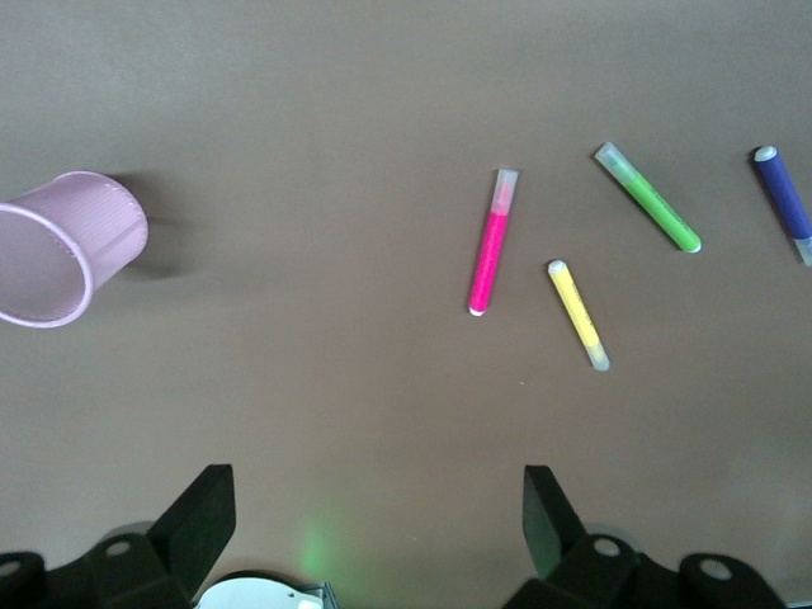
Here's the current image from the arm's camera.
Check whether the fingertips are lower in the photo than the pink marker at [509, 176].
Yes.
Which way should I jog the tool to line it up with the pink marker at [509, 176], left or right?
Right.
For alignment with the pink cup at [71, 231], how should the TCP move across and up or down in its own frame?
8.3 inches left / 3.9 inches up.
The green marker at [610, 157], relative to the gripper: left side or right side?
Right.
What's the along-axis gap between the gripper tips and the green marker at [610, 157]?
About 9.5 inches.
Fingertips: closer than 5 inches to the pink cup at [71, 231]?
No.
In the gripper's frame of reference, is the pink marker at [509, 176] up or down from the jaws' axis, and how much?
5.8 inches up.
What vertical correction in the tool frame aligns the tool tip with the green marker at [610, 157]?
6.4 inches up.
